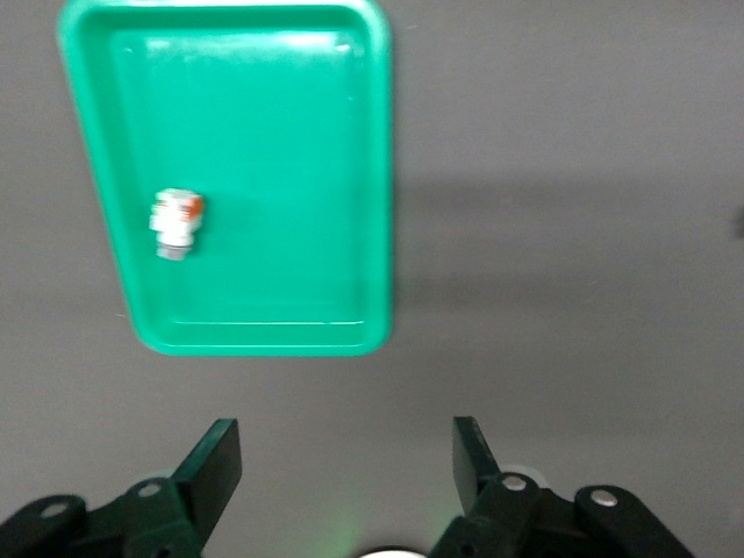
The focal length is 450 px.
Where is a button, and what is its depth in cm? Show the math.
Position in the image: (176, 222)
Edges: (166, 258), (183, 190)
Apparent size = sqrt((183 - 166)**2 + (258 - 190)**2) = 70 px
Physical size ~ 6.7 cm
Depth = focal length * physical size / apparent size = 450 * 6.7 / 70 = 43.1 cm
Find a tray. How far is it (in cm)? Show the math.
Position in the image: (378, 176)
Edges: (93, 178), (392, 178)
Apparent size = 392 - 93 = 299 px
Physical size ~ 27.1 cm
Depth = focal length * physical size / apparent size = 450 * 27.1 / 299 = 40.8 cm
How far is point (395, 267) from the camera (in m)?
0.465
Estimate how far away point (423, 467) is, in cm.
57.3
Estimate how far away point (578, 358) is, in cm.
50.4
